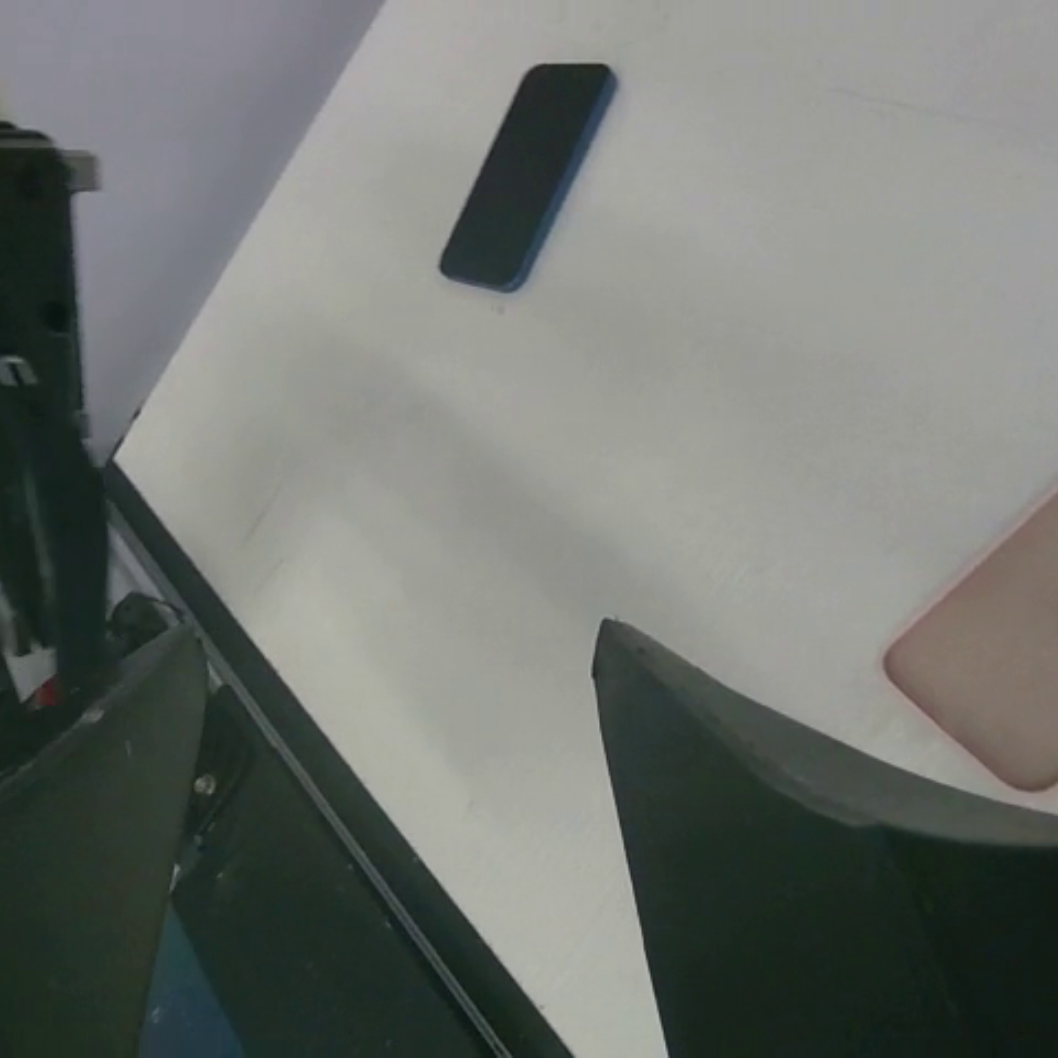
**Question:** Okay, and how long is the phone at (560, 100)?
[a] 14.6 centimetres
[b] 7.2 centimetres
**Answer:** a

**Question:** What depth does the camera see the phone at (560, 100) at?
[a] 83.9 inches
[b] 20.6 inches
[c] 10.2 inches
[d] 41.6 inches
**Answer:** b

